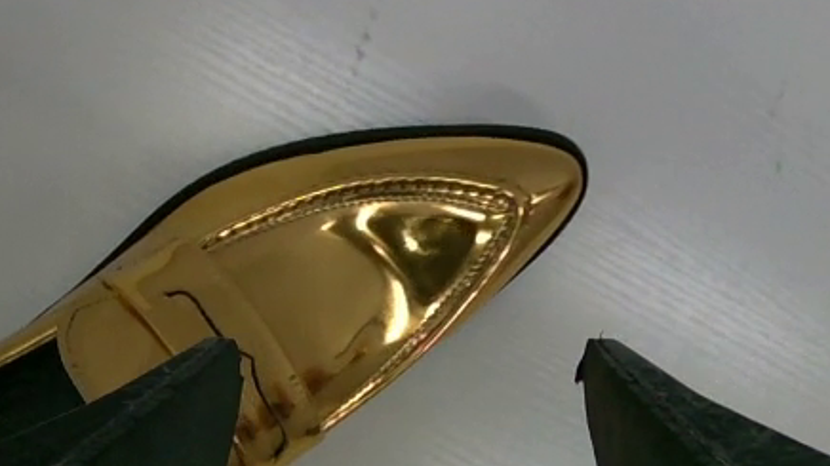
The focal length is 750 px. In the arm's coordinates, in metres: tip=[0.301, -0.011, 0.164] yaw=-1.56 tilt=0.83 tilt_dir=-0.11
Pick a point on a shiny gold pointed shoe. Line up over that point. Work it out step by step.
Shiny gold pointed shoe: pixel (330, 252)
Going straight down, the gripper lands at: (383, 297)
Error right in the picture: about -0.018 m
Error up in the picture: about 0.015 m
Picture right, in the arm's axes = (cos(yaw), sin(yaw)) = (cos(-1.56), sin(-1.56)) = (0.011, -1.000)
Picture up, in the arm's axes = (-sin(yaw), cos(yaw)) = (1.000, 0.011)
Move = error right * picture right + error up * picture up = -0.018 * (0.011, -1.000) + 0.015 * (1.000, 0.011) = (0.015, 0.018) m
Target = tip + move = (0.301, -0.011) + (0.015, 0.018) = (0.316, 0.007) m
Length of the move = sqrt(0.015^2 + 0.018^2) = 0.023 m
Lined up already (within 0.02 m)? 0.023 >= 0.02, so no
